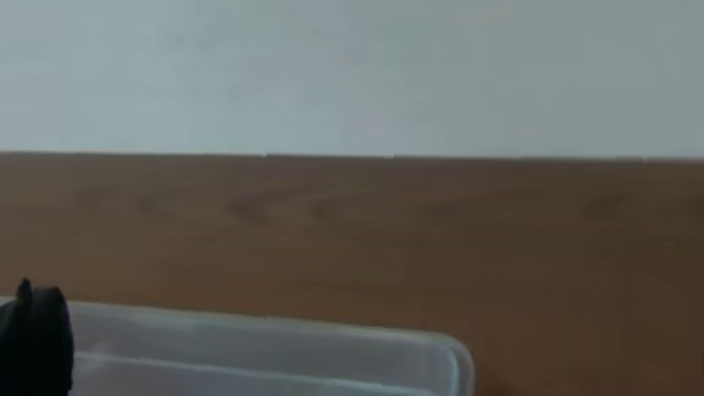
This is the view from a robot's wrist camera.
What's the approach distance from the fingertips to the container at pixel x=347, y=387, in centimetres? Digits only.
16
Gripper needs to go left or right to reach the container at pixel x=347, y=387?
left
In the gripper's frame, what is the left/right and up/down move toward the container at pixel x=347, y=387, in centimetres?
2 left, 19 down
